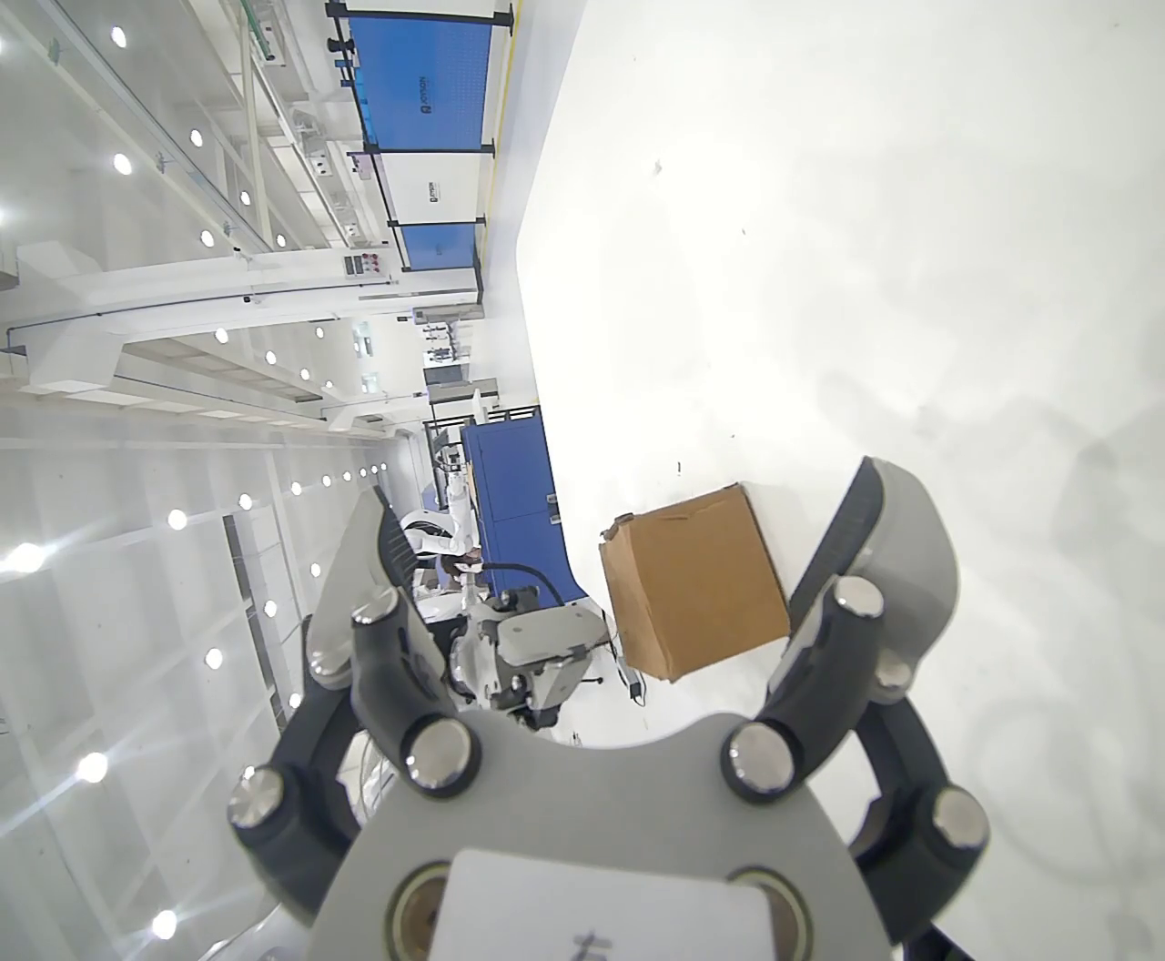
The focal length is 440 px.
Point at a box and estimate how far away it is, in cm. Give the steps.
Location: (693, 585)
Endpoints: (671, 506), (714, 662)
Apparent span = √((714 - 671)² + (662 - 506)²) = 162 px
Actual span ≈ 8.9 cm
Depth = focal length × actual span / apparent span = 440 × 8.9 / 162 = 24.2 cm
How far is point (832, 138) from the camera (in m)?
0.172
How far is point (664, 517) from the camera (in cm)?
24.5
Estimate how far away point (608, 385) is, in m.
0.448
